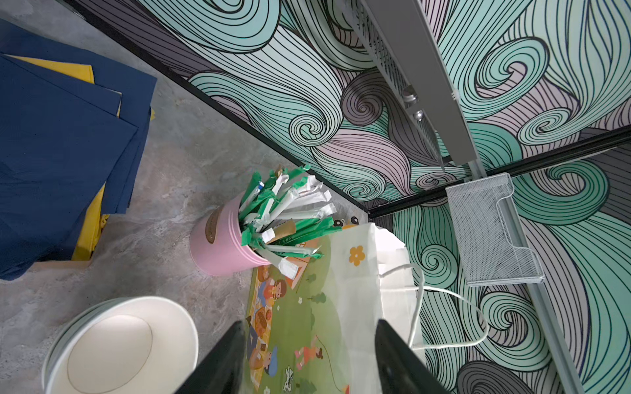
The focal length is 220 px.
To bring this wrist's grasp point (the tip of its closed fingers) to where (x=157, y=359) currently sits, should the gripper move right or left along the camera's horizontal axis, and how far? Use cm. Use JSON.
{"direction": "left", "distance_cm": 15.1}

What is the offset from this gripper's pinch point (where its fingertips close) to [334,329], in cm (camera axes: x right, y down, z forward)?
(3.0, 9.5, 17.7)

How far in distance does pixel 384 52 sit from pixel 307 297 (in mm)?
340

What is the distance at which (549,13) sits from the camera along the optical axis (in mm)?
358

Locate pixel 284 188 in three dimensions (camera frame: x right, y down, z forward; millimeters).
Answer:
(-37, -18, 305)

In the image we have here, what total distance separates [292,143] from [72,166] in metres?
0.456

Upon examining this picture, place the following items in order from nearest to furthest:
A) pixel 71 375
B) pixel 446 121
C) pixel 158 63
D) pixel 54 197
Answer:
pixel 71 375
pixel 54 197
pixel 446 121
pixel 158 63

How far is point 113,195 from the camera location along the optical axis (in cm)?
26.1

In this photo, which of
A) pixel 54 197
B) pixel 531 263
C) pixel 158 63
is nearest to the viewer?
pixel 54 197

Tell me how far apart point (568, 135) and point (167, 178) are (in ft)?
3.020

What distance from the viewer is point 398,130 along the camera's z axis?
23.05 inches

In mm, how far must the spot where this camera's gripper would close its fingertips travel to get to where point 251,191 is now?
187

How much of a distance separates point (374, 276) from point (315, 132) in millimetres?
430

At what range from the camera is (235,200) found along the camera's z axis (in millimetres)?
291

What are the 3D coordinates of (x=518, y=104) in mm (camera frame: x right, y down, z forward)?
(467, -207, 497)

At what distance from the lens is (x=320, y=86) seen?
19.18 inches

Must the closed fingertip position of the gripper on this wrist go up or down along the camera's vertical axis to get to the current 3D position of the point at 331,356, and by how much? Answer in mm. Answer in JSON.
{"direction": "down", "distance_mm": 120}

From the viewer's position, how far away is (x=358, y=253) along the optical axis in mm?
285

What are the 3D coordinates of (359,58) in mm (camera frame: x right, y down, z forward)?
(95, -266, 435)

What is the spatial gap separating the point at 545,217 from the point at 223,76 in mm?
871

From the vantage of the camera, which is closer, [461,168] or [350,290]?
[350,290]

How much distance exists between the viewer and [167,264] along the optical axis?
338mm

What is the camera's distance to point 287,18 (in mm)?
383

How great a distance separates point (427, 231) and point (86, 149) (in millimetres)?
863

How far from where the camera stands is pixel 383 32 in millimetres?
245

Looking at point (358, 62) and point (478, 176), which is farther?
point (478, 176)

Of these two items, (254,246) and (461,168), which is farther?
(461,168)
